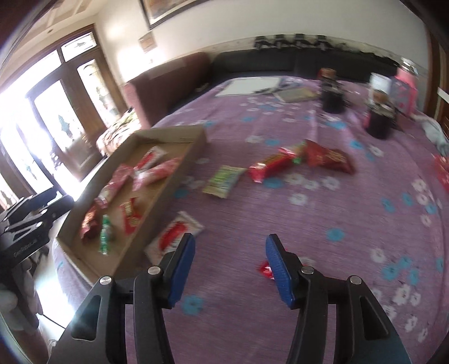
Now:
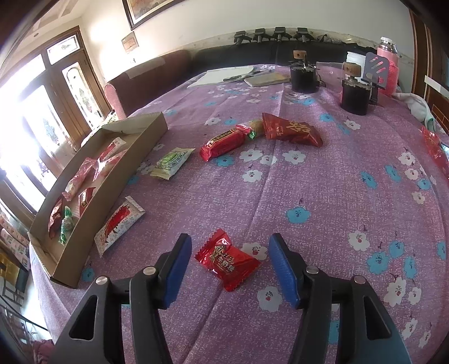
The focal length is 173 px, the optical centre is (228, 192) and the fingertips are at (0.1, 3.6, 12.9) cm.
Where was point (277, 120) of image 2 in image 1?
[319, 148]
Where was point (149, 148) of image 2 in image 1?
[193, 162]
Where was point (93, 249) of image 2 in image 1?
[144, 261]
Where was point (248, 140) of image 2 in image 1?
[292, 164]
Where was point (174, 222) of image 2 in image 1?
[234, 238]
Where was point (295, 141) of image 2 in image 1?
[332, 168]
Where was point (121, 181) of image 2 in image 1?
[171, 195]
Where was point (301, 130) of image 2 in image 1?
[337, 159]
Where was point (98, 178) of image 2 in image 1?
[141, 188]
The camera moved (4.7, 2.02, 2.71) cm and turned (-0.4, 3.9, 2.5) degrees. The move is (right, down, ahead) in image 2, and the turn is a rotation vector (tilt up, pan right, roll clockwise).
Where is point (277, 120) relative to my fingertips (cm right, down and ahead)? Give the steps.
In image 1: (319, 148)
Lens distortion: too large to triangulate
Estimated depth ≈ 19.2 cm
Right of the camera ≈ 5.9 cm
Down from the camera ≈ -8.8 cm
Offset = (right, down, depth) − fingertips = (5.9, -8.8, 19.2) − (0.1, 3.6, 12.9) = (5.8, -12.4, 6.3) cm
Would closing now pinch that exact spot? no
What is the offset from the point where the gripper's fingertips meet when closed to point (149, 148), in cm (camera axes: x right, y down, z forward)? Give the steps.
In image 1: (193, 162)
Lens distortion: too large to triangulate
Estimated depth ≈ 24.7 cm
Right of the camera ≈ -12.6 cm
Down from the camera ≈ -7.0 cm
Offset = (right, down, depth) − fingertips = (-12.6, -7.0, 24.7) − (0.1, 3.6, 12.9) = (-12.7, -10.6, 11.8) cm
Would closing now pinch that exact spot? no
